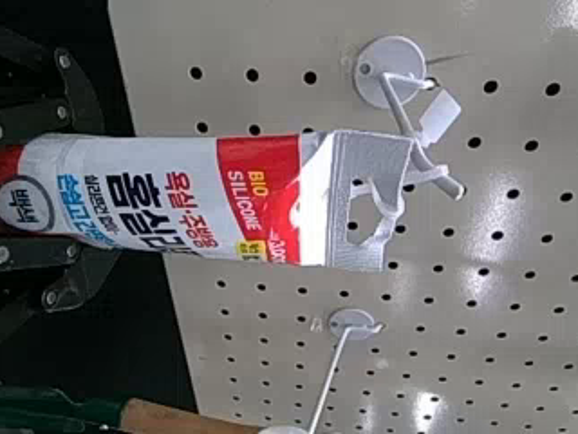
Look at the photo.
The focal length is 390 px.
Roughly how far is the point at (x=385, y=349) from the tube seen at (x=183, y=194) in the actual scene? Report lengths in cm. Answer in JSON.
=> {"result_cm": 25.2}
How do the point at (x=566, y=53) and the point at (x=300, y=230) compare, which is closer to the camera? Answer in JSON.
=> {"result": "point at (x=300, y=230)"}
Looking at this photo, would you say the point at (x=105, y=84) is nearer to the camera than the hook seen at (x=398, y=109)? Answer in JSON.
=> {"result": false}
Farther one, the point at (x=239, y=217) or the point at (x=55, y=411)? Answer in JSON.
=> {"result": "point at (x=55, y=411)"}
